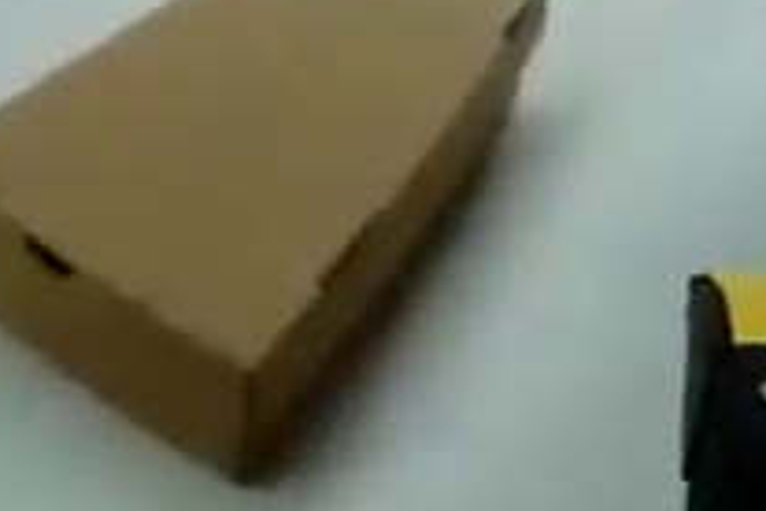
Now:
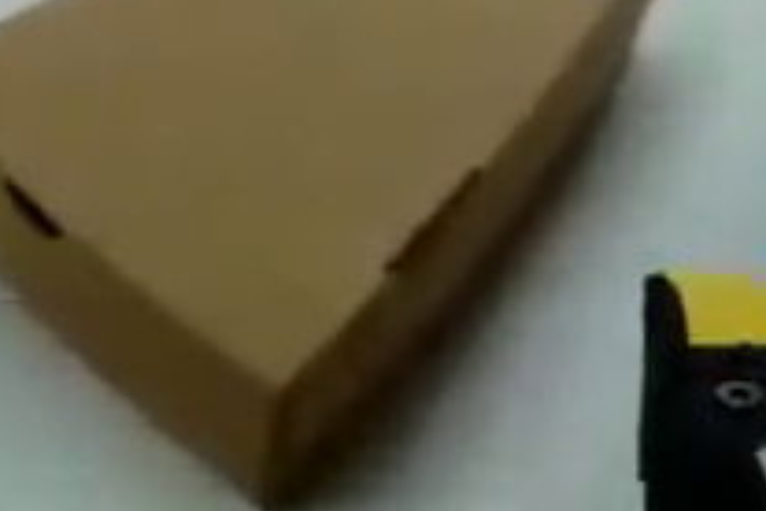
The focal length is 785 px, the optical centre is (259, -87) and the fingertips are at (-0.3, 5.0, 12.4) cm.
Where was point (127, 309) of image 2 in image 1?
[126, 329]
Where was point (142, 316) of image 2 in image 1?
[139, 331]
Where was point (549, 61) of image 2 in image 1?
[434, 125]
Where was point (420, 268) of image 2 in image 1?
[343, 283]
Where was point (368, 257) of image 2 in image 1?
[304, 273]
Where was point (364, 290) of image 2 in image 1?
[304, 298]
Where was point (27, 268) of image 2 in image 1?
[29, 310]
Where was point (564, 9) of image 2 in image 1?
[446, 82]
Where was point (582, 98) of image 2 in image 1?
[466, 149]
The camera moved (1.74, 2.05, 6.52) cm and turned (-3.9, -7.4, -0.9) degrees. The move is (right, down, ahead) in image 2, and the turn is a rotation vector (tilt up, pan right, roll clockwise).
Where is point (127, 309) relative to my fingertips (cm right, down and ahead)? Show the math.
In image 1: (126, 329)
Lens distortion: large, but it has little effect on this depth
With the camera's turn undone = (126, 329) rotated by (3.9, 7.4, 0.9) degrees = (225, 257)
Parallax in x = 225 - 127 = 98 px
Pixels from centre = 225 - 259 = -34 px
Depth = (focal length * move right - pixels from centre * move ahead) / parallax = (785 * 1.74 - (-34) * 6.52) / 98 = (1365.9 - (-221.68)) / 98 = 1587.58 / 98 = 16.2 cm
Right of the camera ~ -3.0 cm
Down from the camera ~ 9.1 cm
Offset = (right, down, depth) - fingertips = (-3.0, 9.1, 16.2) - (-0.3, 5.0, 12.4) = (-2.7, 4.1, 3.8) cm
Between the fingers? no
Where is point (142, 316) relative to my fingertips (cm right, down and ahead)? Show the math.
In image 1: (139, 331)
Lens distortion: large, but it has little effect on this depth
With the camera's turn undone = (139, 331) rotated by (3.9, 7.4, 0.9) degrees = (238, 259)
Parallax in x = 238 - 142 = 96 px
Pixels from centre = 238 - 259 = -21 px
Depth = (focal length * move right - pixels from centre * move ahead) / parallax = (785 * 1.74 - (-21) * 6.52) / 96 = (1365.9 - (-136.92)) / 96 = 1502.82 / 96 = 15.7 cm
Right of the camera ~ -2.6 cm
Down from the camera ~ 9.0 cm
Offset = (right, down, depth) - fingertips = (-2.6, 9.0, 15.7) - (-0.3, 5.0, 12.4) = (-2.3, 4.0, 3.3) cm
Between the fingers? no
